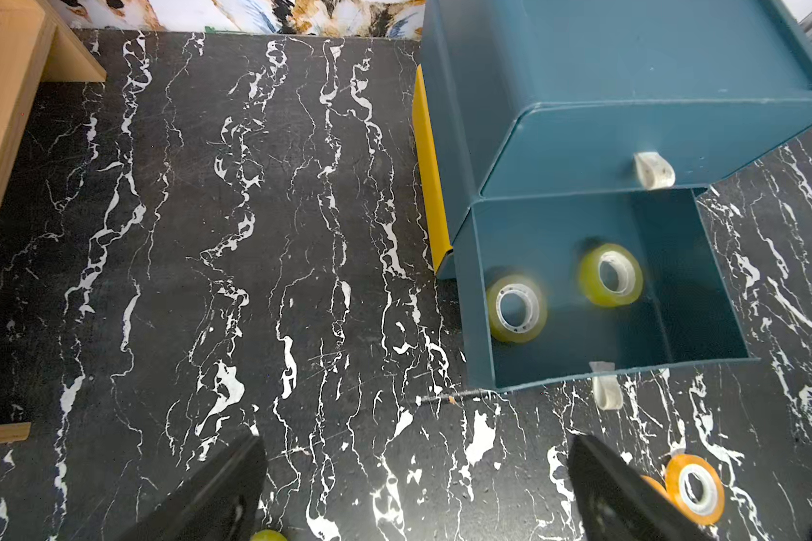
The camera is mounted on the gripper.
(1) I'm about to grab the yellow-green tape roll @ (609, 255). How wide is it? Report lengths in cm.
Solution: About 5.1 centimetres
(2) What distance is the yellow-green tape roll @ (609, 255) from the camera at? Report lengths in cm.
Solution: About 28.1 centimetres
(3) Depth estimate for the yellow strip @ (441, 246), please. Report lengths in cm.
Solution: About 30.6 centimetres
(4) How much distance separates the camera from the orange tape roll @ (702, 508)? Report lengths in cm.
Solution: About 30.6 centimetres
